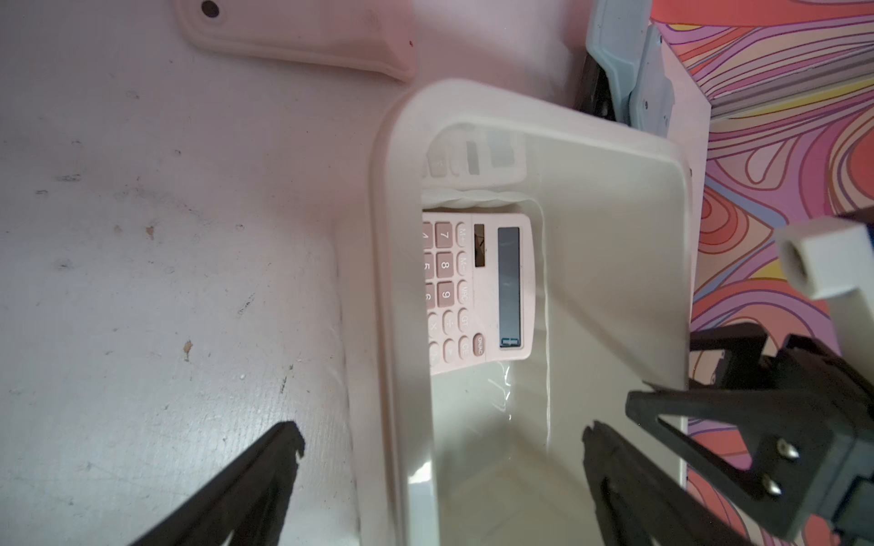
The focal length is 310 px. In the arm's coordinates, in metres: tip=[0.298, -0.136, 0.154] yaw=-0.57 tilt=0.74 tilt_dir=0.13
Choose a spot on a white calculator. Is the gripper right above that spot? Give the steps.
White calculator: pixel (480, 287)
Spot straight below the gripper: (322, 343)
Error right in the picture ≈ 0.113 m
Error up in the picture ≈ 0.032 m
Picture right, in the arm's axes = (cos(yaw), sin(yaw)) = (cos(-0.57), sin(-0.57)) = (0.842, -0.540)
Picture up, in the arm's axes = (-sin(yaw), cos(yaw)) = (0.540, 0.842)
Move = error right · picture right + error up · picture up = 0.113 · (0.842, -0.540) + 0.032 · (0.540, 0.842) = (0.112, -0.034) m
Goal = tip + move = (0.298, -0.136) + (0.112, -0.034) = (0.410, -0.170) m
Length of the move = √(0.112² + (-0.034)²) = 0.117 m
Lined up (within 0.02 m)? 0.117 ≥ 0.02, so no
